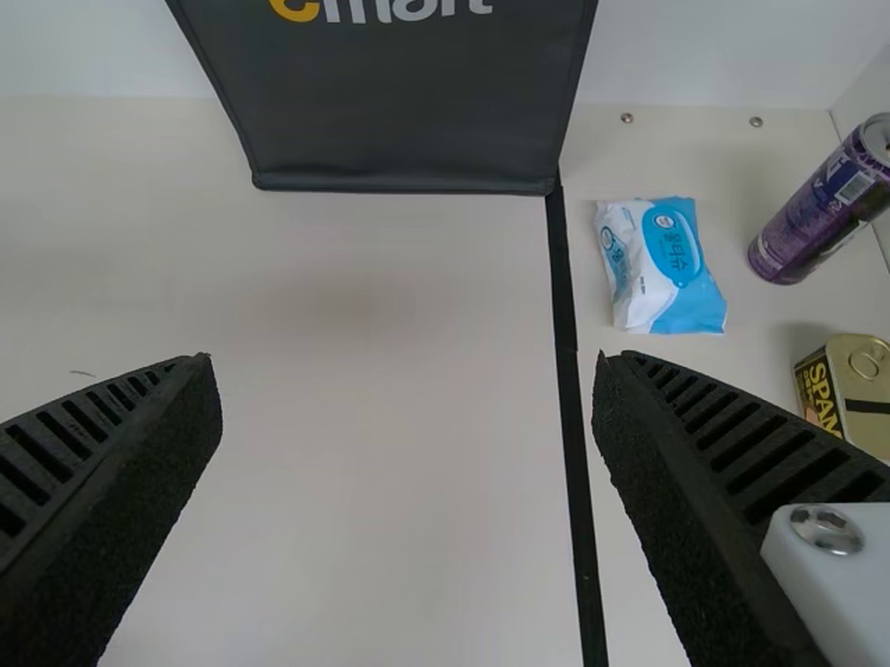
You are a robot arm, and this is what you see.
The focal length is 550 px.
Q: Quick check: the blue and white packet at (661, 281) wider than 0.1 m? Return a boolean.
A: False
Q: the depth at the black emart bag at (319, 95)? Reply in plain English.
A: The black emart bag at (319, 95) lies at roughly 0.437 m from the camera.
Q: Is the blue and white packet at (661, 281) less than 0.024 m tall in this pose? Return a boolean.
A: False
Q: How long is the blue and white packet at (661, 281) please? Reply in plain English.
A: The estimated length of the blue and white packet at (661, 281) is 0.116 m.
